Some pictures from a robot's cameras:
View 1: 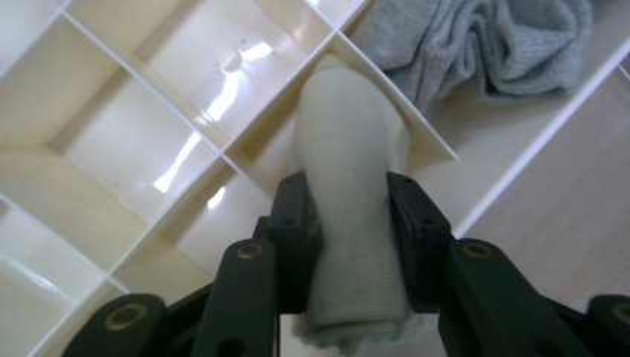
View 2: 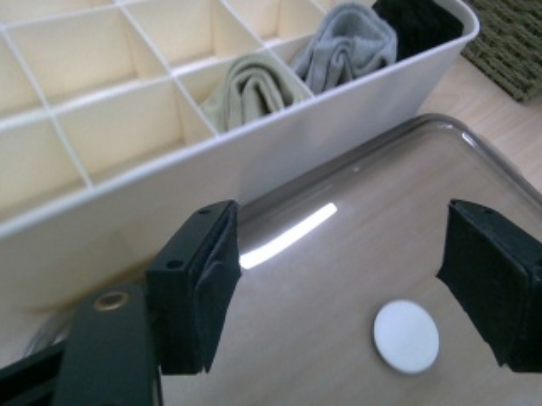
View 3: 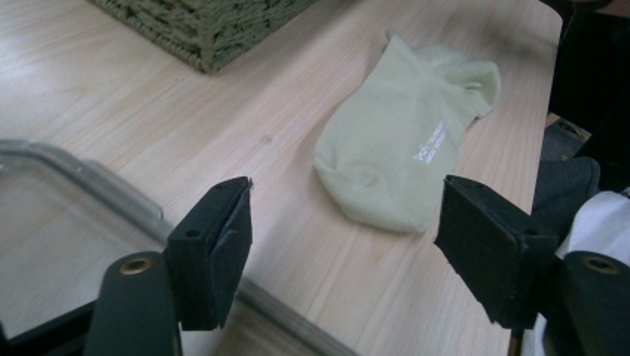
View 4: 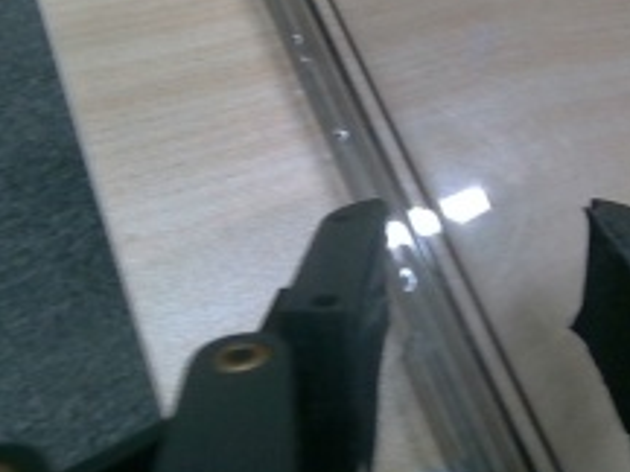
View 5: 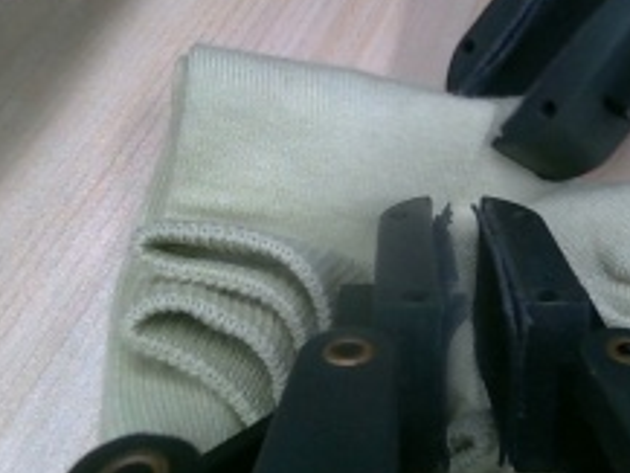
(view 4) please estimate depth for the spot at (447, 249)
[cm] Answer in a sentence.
The spot at (447, 249) sits about 11.4 cm away.
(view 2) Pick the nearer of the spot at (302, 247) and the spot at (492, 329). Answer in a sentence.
The closer one is the spot at (492, 329).
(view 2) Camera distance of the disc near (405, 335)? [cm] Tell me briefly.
Maybe 17.9 cm.
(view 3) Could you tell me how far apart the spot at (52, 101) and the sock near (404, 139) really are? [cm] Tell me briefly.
Straight line: 18.6 cm.
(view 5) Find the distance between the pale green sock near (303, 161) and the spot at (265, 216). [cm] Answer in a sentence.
They're about 1.0 cm apart.
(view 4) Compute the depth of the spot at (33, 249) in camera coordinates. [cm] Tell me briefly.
Roughly 78.2 cm from the viewpoint.
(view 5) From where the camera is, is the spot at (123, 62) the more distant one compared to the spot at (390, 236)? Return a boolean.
True
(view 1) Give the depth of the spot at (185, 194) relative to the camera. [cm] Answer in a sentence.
I'd say 11.3 cm.
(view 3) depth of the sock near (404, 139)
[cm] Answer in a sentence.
It's roughly 19.9 cm from the lens.
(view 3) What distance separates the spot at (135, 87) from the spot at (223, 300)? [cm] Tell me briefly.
14.1 cm or so.
